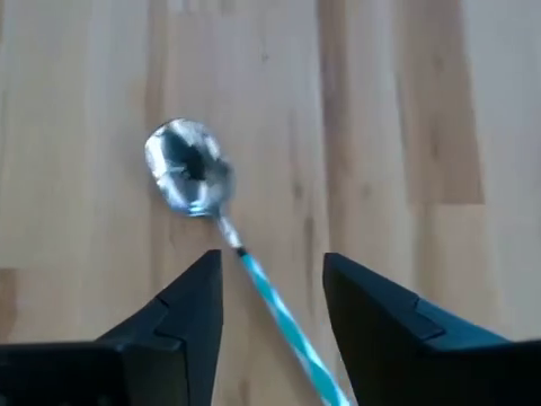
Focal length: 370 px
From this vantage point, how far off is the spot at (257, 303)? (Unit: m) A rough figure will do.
Approximately 0.19 m.
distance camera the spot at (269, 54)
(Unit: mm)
Maybe 209 mm.
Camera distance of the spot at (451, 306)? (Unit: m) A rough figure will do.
Roughly 0.20 m from the viewpoint.
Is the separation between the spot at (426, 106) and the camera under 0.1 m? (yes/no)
no
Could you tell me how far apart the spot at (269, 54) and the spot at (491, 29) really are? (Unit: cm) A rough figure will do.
13 cm
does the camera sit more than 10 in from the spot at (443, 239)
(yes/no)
no
